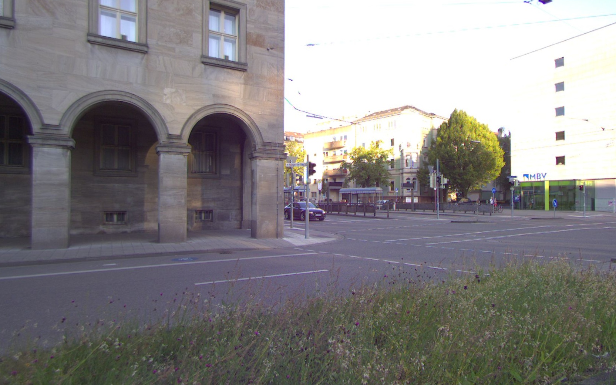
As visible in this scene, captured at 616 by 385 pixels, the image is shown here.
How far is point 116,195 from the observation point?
51.0ft

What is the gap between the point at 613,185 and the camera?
4485 centimetres

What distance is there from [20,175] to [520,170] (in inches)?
2328

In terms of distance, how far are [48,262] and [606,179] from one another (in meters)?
56.8

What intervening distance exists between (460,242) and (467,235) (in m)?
2.63

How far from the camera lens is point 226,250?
39.3ft

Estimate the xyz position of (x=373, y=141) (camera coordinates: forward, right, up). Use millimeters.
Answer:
(62064, 11177, 8413)

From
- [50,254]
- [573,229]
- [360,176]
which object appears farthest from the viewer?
[360,176]

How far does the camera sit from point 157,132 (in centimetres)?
1310

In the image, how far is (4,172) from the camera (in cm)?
1385

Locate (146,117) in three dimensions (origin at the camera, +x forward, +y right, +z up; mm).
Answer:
(13426, -5865, 2634)

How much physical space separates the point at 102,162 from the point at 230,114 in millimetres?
5846

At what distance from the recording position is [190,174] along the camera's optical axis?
55.5 feet

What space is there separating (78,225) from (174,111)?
20.3 ft

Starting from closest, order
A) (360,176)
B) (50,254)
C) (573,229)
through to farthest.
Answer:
(50,254)
(573,229)
(360,176)

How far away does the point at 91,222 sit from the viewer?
15107mm

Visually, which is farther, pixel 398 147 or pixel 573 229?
pixel 398 147

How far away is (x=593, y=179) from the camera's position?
46.2m

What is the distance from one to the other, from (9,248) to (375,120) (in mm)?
62217

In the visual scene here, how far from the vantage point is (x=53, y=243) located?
38.3 feet

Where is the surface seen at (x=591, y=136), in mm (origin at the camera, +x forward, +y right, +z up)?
(46083, 36776, 7005)

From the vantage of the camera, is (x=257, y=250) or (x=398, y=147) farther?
(x=398, y=147)

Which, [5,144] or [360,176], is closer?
[5,144]
